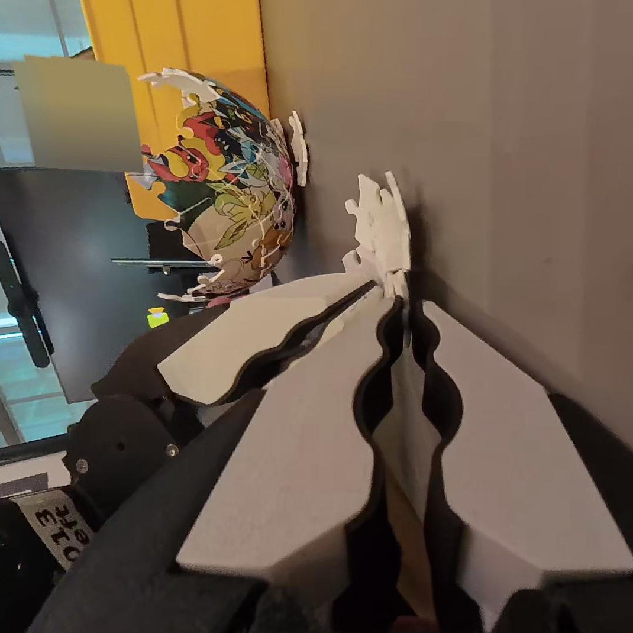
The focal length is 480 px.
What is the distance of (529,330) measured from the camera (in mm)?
100

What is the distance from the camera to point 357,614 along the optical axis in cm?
20.6

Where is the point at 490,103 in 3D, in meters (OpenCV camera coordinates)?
(0.039, -0.047, 0.104)

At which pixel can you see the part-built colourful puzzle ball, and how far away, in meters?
(231, 186), 0.262 meters

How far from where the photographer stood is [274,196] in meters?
0.280

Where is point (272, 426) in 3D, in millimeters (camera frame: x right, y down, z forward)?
(-7, 20, 88)

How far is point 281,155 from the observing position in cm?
29.0

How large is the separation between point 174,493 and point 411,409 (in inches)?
4.64

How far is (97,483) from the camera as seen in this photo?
21.3 centimetres

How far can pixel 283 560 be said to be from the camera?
64 mm

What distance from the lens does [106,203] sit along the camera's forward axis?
10.678ft

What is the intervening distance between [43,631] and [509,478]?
0.211 feet

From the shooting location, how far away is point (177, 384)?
0.202m

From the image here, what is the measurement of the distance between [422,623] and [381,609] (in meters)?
0.023

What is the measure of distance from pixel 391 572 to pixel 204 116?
238 millimetres
